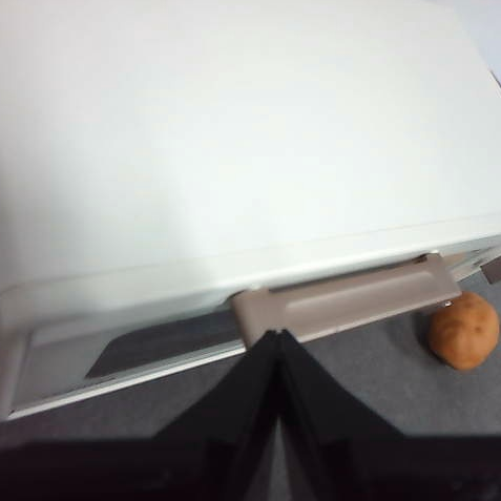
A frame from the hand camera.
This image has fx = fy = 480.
Counting only the direction the gripper points, the handle at pixel (348, 299) is ahead of the jaw tips by 9.5 cm.
Relative to the jaws, the side-to-side position of the handle at pixel (348, 299) is 3.2 cm right.
